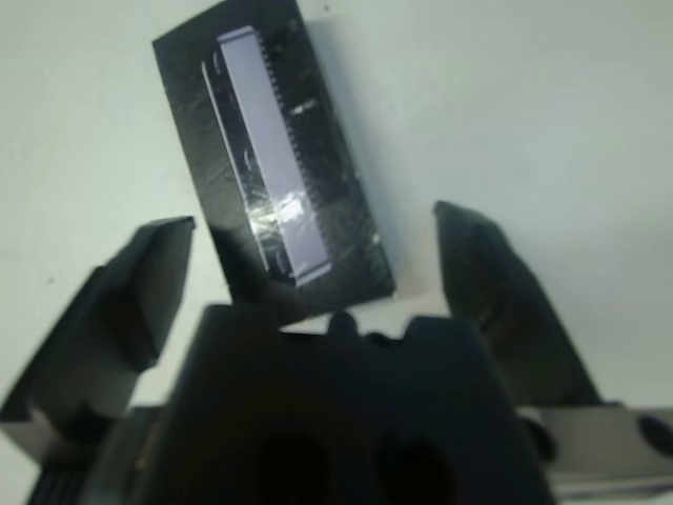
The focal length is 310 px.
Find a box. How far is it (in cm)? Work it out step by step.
Position in the image: (290, 223)
Opposite edges: (194, 185), (342, 136)
Apparent span = sqrt((342 - 194)^2 + (185 - 136)^2) = 156 px
Physical span ≈ 5.4 cm
Depth = focal length * physical span / apparent span = 310 * 5.4 / 156 = 10.7 cm
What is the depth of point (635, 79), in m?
0.091
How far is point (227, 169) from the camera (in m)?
0.107
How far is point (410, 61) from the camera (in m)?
0.110
